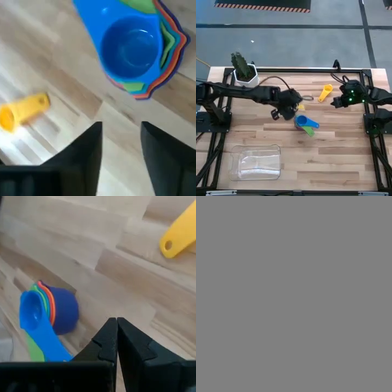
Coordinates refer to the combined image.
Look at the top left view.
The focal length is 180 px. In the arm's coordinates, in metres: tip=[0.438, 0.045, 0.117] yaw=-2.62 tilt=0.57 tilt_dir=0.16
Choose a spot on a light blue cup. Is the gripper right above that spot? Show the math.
Light blue cup: pixel (131, 46)
Where the gripper would land: (168, 100)
Offset right in the image ≈ -0.024 m
Offset up in the image ≈ 0.059 m
Image right, in the arm's axes = (cos(yaw), sin(yaw)) = (cos(-2.62), sin(-2.62)) = (-0.867, -0.498)
Image up, in the arm's axes = (-sin(yaw), cos(yaw)) = (0.498, -0.867)
Move = offset right × image right + offset up × image up = -0.024 × (-0.867, -0.498) + 0.059 × (0.498, -0.867) = (0.050, -0.039) m
New position = tip + move = (0.438, 0.045) + (0.050, -0.039) = (0.488, 0.006) m
Distance to move = √(0.050² + (-0.039)²) = 0.063 m
Lined up (within 0.02 m)? 0.063 ≥ 0.02, so no
